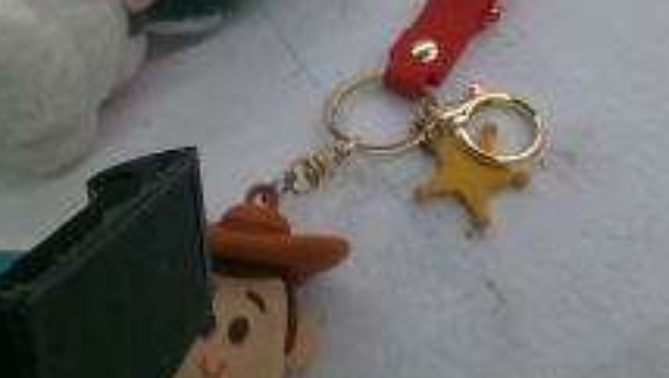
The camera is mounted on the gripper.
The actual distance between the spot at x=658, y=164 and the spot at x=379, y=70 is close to 0.081 m.
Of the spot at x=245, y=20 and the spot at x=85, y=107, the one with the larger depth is the spot at x=245, y=20.
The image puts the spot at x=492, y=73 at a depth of 0.190 m.
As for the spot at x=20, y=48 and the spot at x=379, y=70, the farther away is the spot at x=379, y=70.
